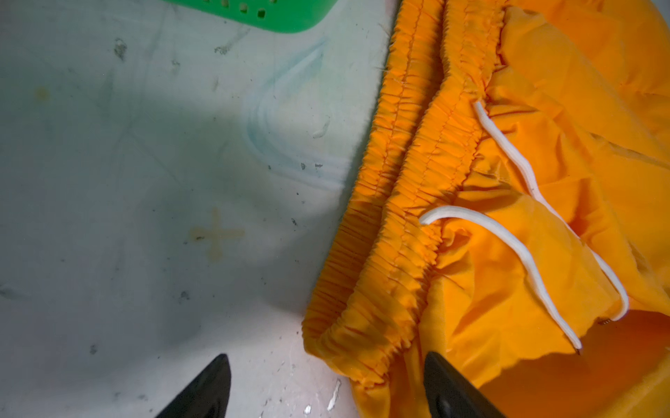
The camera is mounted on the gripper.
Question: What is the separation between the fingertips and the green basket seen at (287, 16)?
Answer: About 15.0 centimetres.

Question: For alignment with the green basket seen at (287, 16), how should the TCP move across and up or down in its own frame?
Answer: Left by 1.8 centimetres; up by 12.2 centimetres.

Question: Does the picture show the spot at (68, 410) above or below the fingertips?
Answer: Below.

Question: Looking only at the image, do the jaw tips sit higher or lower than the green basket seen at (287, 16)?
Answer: Lower.

